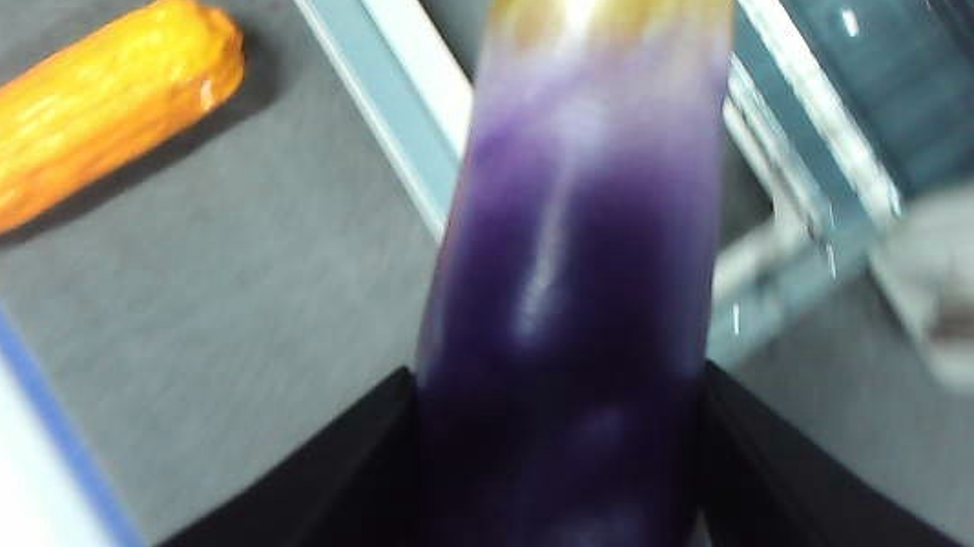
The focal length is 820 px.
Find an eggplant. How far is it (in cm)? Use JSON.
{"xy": [562, 341], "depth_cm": 9.6}
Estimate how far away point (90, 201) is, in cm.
31.9
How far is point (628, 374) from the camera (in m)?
0.097
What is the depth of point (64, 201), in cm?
31.7
